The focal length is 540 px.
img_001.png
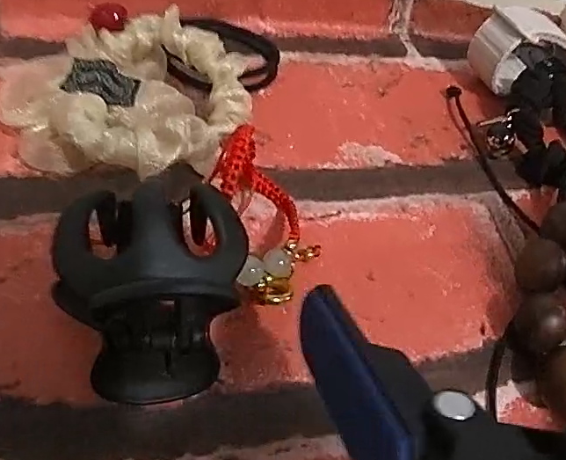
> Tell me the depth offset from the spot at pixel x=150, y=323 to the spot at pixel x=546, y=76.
roughly 114 mm
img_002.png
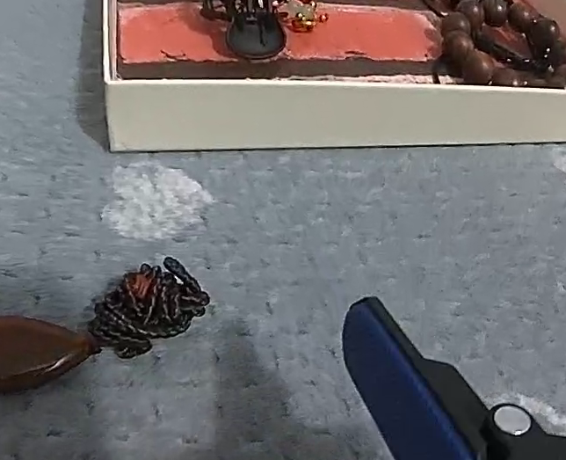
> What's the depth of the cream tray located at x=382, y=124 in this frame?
roughly 222 mm
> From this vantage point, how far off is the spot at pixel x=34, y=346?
roughly 141 mm
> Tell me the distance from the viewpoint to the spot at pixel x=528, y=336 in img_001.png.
roughly 158 mm
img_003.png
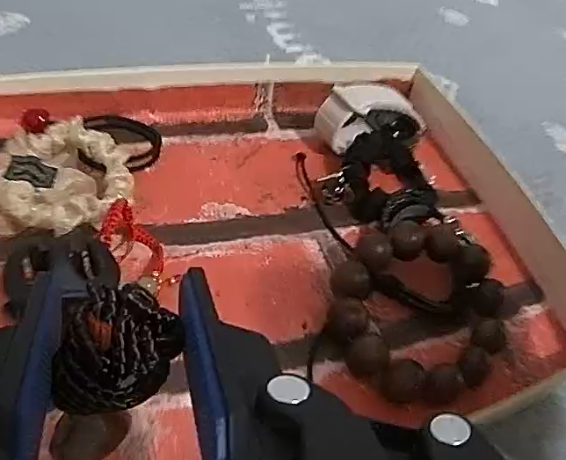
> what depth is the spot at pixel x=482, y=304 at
roughly 256 mm
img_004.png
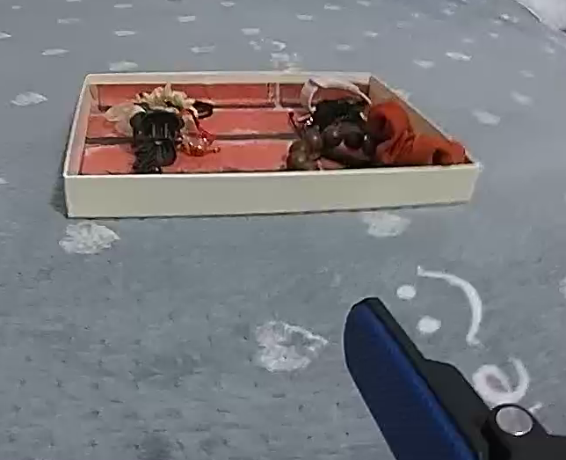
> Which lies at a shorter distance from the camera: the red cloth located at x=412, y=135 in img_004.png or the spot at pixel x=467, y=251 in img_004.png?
the spot at pixel x=467, y=251 in img_004.png
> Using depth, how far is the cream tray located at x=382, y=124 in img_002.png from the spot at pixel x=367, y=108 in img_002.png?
roughly 12 mm
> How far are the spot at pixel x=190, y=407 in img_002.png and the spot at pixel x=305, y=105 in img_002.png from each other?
roughly 118 mm
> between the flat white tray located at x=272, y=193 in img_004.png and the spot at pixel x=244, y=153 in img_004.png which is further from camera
the spot at pixel x=244, y=153 in img_004.png
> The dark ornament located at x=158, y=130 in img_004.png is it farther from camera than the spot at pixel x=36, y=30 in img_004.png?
no
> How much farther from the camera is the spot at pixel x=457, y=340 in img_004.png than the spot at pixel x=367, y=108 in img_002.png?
86 mm
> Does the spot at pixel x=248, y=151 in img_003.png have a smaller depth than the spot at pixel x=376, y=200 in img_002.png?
no
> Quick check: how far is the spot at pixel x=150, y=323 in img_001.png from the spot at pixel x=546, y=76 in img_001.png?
roughly 212 mm
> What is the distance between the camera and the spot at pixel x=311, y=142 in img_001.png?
roughly 199 mm
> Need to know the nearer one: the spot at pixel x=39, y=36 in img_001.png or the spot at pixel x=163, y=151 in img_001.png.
the spot at pixel x=163, y=151 in img_001.png
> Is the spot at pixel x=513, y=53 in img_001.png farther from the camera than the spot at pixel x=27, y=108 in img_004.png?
no
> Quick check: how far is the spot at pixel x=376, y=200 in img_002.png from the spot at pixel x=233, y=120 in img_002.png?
roughly 64 mm
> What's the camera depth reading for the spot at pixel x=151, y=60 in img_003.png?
roughly 368 mm
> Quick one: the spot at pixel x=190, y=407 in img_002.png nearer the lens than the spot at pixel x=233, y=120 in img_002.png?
yes
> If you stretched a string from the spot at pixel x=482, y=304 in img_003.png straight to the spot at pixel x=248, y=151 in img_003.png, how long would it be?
roughly 160 mm
